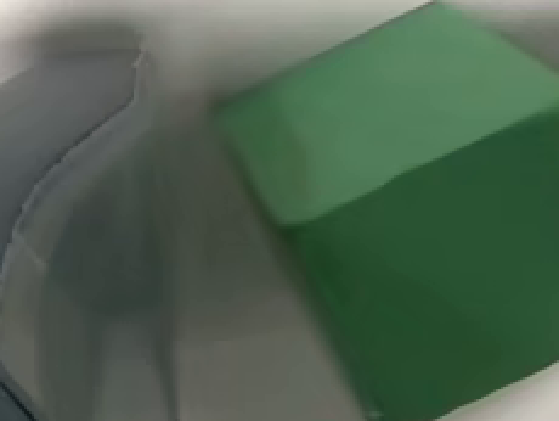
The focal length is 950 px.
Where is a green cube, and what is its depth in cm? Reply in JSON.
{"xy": [433, 208], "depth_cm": 11.5}
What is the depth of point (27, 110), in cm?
10.4
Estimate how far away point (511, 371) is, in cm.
12.6
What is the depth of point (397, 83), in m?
0.127
